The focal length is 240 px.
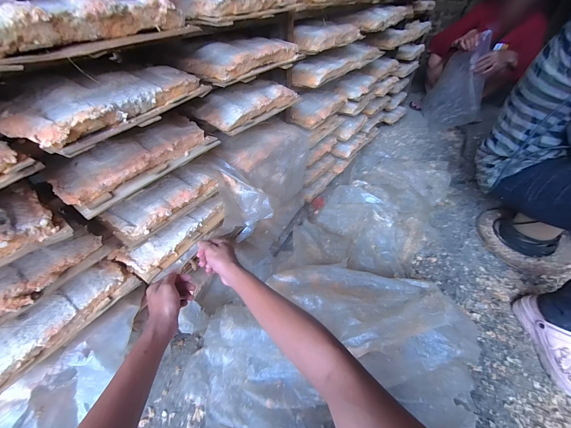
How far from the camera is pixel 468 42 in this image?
1.25 m

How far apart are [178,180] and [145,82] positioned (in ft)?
0.60

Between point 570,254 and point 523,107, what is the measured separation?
630 millimetres

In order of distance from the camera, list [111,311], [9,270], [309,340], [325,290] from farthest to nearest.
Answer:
[325,290] > [111,311] > [9,270] > [309,340]

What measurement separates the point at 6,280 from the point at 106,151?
21.3cm

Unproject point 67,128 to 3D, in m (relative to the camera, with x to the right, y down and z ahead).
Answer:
(-0.229, -0.090, 0.253)

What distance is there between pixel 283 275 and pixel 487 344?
22.82 inches

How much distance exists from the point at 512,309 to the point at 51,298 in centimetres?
113.5

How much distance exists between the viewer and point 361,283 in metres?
0.62

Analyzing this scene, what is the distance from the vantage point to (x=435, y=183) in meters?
1.11

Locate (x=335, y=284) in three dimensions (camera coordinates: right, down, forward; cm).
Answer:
(13.0, 18.1, 62.2)

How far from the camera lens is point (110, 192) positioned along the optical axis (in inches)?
13.61

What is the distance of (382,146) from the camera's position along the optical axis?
1.42 m

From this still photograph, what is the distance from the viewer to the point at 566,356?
0.59m

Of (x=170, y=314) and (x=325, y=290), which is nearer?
(x=170, y=314)

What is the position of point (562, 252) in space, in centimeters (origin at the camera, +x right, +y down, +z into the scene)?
(100.3, 14.0, 87.0)

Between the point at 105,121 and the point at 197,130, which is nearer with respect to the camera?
the point at 105,121

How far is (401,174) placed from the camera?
3.584 ft

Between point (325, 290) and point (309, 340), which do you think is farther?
point (325, 290)

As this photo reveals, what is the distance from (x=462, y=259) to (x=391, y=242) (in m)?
0.26

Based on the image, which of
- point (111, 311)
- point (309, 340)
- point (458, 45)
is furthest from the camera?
point (458, 45)

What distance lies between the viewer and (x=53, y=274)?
0.34m

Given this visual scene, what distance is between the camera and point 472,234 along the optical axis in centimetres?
93.0
